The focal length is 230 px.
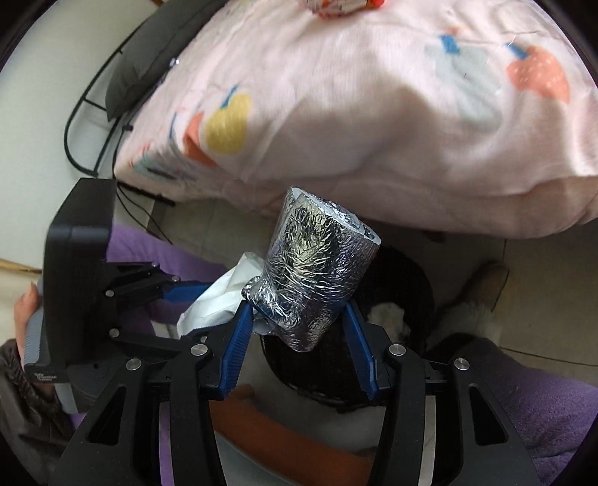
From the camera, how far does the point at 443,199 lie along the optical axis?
8.2 cm

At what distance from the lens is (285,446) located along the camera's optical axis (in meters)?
0.239

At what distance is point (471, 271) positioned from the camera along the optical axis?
332mm

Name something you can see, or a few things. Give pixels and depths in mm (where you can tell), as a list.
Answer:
- crumpled wrapper (336,5)
- foil-wrapped cup (314,276): 102 mm

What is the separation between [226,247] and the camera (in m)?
0.647

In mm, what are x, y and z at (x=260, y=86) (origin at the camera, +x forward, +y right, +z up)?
(115, -21, 100)

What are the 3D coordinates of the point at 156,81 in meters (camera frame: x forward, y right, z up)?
(0.398, -0.358, 0.438)

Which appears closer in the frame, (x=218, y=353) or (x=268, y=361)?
(x=218, y=353)

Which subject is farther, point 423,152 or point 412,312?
point 412,312

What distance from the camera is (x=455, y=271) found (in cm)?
35.0

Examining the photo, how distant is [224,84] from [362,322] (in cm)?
19.3

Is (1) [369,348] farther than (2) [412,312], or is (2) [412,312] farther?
(2) [412,312]

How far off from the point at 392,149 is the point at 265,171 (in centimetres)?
8.4

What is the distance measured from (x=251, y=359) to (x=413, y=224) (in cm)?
55.5

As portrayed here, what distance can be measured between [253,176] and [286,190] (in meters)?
0.027

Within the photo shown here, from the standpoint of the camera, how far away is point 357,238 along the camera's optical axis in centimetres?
9.4

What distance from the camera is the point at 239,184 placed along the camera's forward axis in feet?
0.660

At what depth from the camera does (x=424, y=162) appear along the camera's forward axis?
0.077 metres
